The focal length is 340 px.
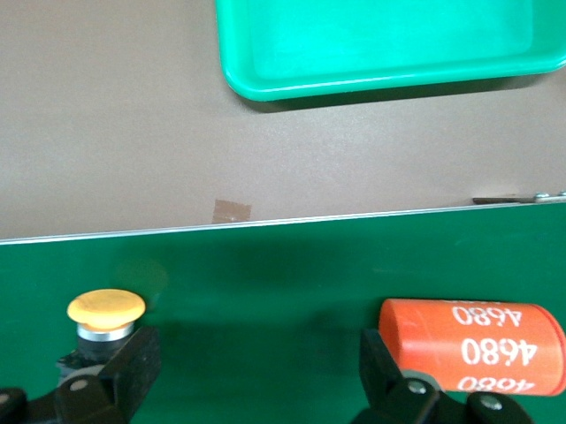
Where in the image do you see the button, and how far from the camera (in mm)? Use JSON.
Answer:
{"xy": [105, 310], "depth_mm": 191}

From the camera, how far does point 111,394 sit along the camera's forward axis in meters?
0.11

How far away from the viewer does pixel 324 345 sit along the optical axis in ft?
0.68

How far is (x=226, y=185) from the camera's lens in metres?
0.27

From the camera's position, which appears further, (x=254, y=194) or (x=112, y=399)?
(x=254, y=194)

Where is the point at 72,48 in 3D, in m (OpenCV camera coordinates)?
(-0.172, -0.133, 0.273)

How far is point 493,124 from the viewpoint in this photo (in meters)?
0.26

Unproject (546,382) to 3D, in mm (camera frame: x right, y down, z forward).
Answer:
(130, 84, 168)

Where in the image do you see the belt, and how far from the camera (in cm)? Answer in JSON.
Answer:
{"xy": [265, 283], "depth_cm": 20.5}

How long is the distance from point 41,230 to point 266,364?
222 millimetres

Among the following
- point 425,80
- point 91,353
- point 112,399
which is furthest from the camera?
point 425,80

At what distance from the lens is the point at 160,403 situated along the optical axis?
0.21 meters

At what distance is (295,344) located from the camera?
20.7 centimetres

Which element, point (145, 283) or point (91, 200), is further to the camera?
point (91, 200)

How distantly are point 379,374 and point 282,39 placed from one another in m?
0.24

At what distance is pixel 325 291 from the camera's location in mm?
204

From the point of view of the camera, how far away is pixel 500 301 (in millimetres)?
200

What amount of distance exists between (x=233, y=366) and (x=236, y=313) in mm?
34

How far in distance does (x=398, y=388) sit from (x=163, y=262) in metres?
0.15
